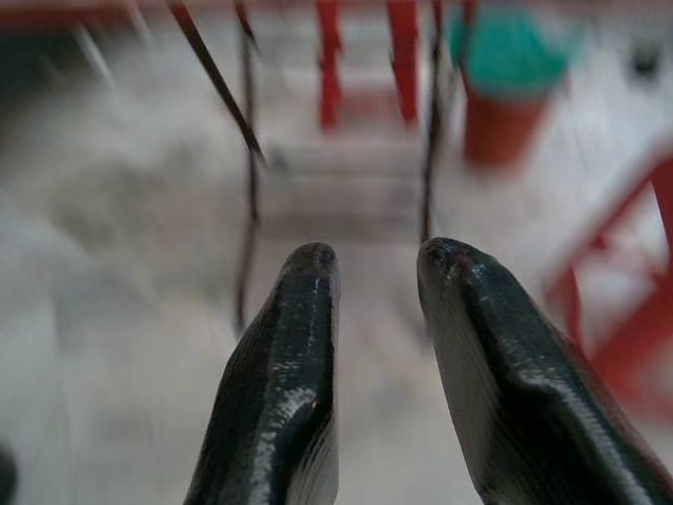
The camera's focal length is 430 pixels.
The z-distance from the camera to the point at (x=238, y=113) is 73.6 centimeters.
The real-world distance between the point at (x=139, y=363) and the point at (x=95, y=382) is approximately 9.5 centimeters.
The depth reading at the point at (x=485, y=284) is 7.0 centimeters.
